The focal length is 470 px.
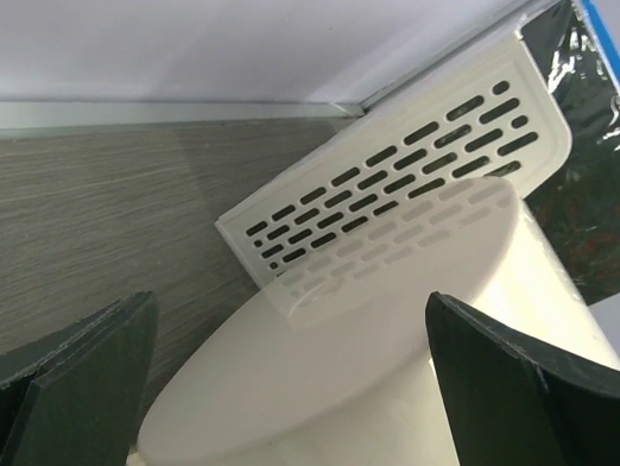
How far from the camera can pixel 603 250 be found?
1.192ft

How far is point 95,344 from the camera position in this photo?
102mm

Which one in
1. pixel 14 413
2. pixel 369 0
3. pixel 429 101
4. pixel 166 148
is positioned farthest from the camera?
pixel 369 0

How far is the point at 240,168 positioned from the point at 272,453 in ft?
1.141

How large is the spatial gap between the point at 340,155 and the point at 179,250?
0.485 ft

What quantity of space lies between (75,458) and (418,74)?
0.798 metres

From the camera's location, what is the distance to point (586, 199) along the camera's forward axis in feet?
1.153

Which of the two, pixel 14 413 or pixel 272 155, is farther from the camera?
pixel 272 155

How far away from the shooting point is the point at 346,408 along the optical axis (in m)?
0.156

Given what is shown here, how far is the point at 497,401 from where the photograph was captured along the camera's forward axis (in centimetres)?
9.7

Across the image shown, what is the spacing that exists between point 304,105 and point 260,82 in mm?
144

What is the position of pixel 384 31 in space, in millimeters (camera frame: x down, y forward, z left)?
(-240, 560, -88)

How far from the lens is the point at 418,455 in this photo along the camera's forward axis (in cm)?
15.4

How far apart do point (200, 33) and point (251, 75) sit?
12.6 centimetres

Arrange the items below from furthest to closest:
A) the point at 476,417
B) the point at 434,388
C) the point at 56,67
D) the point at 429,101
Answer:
1. the point at 56,67
2. the point at 429,101
3. the point at 434,388
4. the point at 476,417

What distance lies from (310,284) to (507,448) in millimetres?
222

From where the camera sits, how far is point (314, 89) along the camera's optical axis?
636 millimetres

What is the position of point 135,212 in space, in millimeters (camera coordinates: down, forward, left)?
(-16, 355, 133)

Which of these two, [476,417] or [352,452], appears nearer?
[476,417]

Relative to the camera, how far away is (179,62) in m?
0.401

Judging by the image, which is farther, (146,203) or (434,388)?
(146,203)

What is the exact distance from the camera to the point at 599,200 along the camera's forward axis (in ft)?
1.147

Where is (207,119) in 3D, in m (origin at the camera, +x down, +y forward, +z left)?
(-0.119, 0.490, 0.108)
